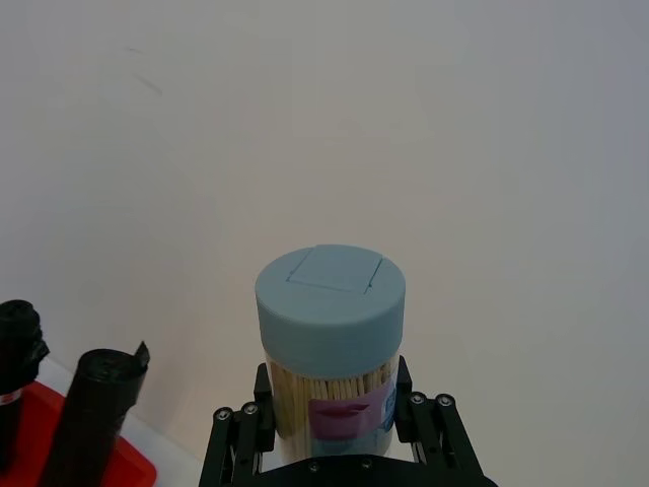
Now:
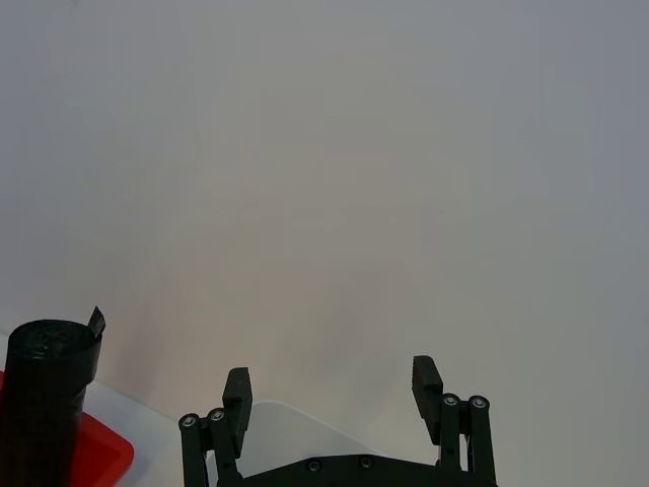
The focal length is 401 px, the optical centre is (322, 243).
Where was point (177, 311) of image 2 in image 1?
[205, 351]
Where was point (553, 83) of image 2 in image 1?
[534, 193]
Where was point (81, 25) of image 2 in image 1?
[159, 110]
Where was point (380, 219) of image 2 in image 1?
hidden
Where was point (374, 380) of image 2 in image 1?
hidden
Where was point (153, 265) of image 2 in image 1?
[189, 308]
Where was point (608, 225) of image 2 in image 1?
[580, 312]
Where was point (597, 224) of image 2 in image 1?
[571, 310]
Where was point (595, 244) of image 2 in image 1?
[569, 326]
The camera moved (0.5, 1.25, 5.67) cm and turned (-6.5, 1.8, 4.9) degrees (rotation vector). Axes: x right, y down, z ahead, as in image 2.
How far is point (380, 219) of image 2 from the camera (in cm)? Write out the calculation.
Same point in image 1: hidden, so can't triangulate
Estimated depth ≈ 29.3 cm
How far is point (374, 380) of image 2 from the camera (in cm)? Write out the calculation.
Same point in image 1: hidden, so can't triangulate
Estimated depth ≈ 33.4 cm
